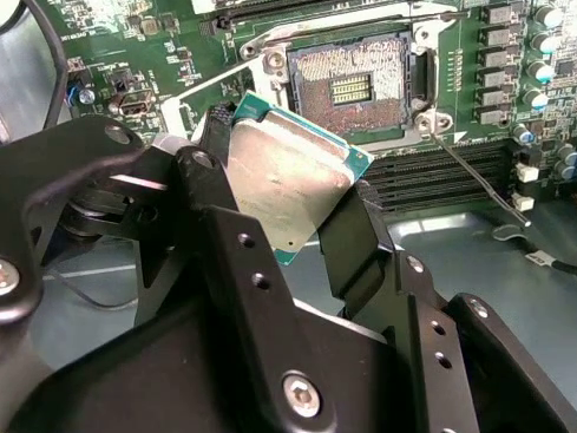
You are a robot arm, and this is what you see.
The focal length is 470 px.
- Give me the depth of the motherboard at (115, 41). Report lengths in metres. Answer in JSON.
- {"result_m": 0.217}
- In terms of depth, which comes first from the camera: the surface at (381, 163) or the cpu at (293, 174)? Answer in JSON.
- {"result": "cpu at (293, 174)"}
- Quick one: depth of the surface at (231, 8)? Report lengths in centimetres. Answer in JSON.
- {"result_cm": 20.5}
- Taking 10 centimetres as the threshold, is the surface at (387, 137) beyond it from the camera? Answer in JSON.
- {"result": true}
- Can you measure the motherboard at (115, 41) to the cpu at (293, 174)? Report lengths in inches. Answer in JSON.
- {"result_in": 5.2}
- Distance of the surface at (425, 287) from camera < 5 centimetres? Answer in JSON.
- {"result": false}
